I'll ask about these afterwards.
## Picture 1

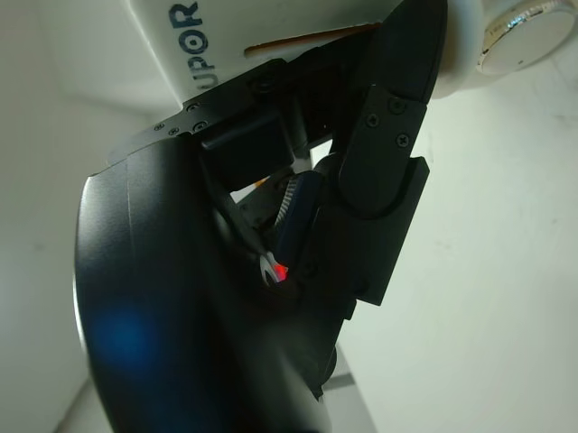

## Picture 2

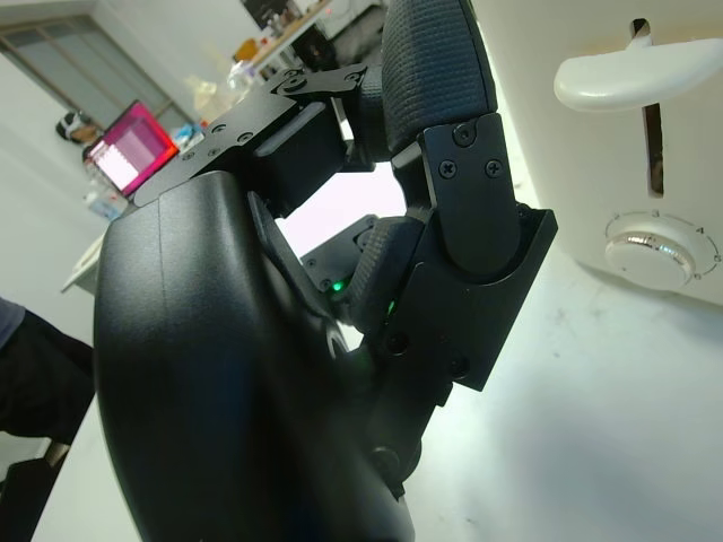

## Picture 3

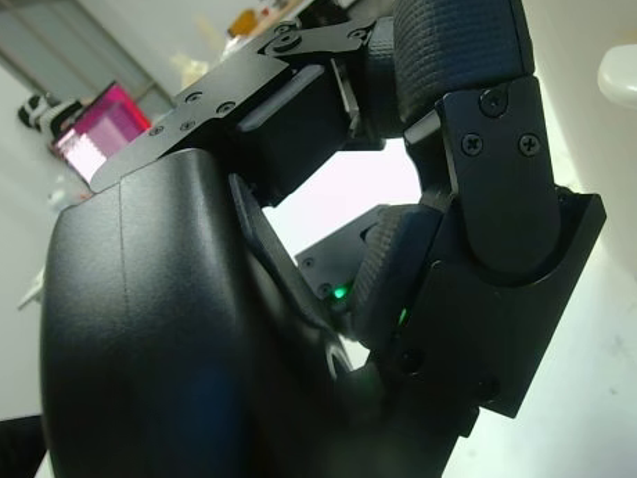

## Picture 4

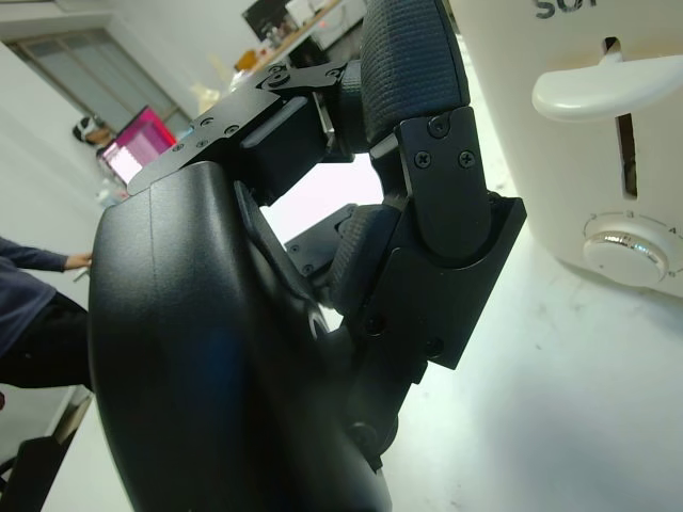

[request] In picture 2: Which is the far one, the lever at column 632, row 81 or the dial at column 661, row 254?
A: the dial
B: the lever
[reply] A
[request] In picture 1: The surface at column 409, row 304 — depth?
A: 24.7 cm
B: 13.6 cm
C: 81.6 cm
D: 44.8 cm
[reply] A
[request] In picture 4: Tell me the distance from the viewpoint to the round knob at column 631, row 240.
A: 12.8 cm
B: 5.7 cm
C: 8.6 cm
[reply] A
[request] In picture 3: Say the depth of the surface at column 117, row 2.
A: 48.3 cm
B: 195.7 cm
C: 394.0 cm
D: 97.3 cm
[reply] C
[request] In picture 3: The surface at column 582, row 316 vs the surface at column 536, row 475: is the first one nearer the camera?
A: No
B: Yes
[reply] A
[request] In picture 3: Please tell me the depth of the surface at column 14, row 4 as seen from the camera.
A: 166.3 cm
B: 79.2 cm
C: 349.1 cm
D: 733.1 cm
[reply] C
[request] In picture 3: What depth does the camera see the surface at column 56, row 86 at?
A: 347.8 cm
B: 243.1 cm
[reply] A
